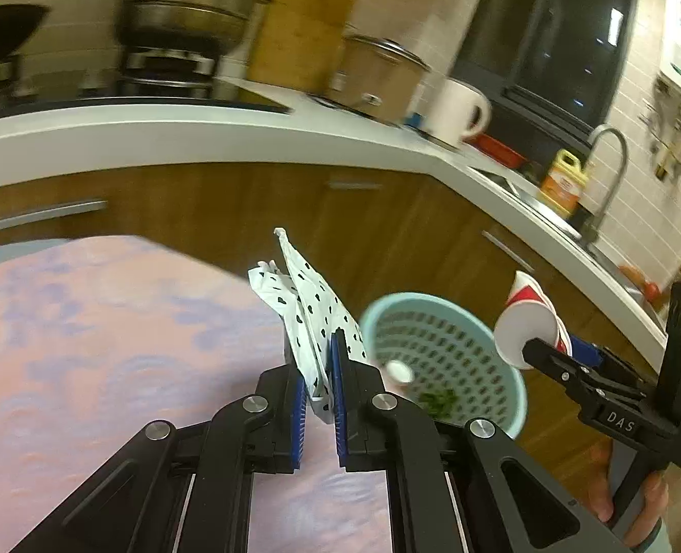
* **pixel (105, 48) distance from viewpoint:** 0.44 metres
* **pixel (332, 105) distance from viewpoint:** 0.78 metres
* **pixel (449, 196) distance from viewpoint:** 0.69 metres
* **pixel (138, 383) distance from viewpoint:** 0.17 metres
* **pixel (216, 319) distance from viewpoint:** 0.23 metres
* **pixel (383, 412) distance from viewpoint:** 0.07 metres
